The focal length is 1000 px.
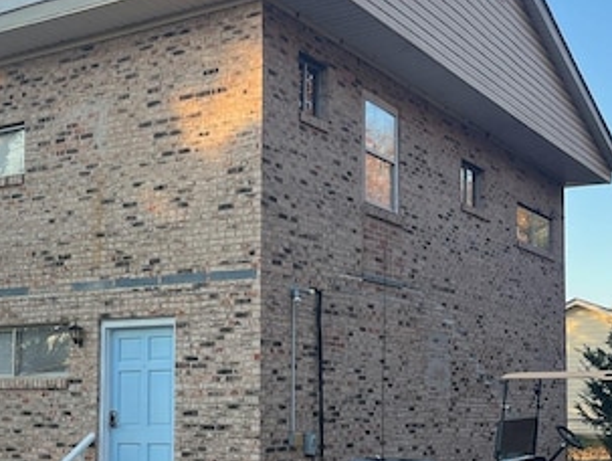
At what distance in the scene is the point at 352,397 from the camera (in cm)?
1096

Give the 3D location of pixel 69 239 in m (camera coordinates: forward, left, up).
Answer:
(10.86, 2.59, -0.09)

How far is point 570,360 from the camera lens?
34.8 metres

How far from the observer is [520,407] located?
15.7 m

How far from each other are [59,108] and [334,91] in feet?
10.0

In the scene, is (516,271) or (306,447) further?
(516,271)

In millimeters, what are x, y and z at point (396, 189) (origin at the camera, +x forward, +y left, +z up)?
(12517, -1102, 495)

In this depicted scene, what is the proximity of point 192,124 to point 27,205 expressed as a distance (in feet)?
7.71

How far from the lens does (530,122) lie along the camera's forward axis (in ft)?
48.8

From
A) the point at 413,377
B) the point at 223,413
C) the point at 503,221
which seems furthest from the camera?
the point at 503,221

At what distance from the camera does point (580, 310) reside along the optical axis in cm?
3427

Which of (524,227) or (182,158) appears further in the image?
(524,227)

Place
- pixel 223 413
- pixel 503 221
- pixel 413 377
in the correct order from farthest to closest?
pixel 503 221 → pixel 413 377 → pixel 223 413

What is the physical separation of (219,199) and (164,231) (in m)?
0.73

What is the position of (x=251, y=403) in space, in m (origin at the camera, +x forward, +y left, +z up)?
(9.43, 0.52, -1.64)

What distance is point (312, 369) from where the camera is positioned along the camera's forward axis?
1032 centimetres

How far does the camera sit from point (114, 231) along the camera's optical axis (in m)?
10.6

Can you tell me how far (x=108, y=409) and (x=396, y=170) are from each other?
4.69 m

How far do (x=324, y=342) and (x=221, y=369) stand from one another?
136 centimetres

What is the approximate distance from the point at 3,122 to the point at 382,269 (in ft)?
15.7

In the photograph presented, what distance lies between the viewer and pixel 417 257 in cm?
1278

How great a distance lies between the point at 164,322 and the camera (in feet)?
33.3

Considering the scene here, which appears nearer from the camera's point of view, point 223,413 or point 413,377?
point 223,413
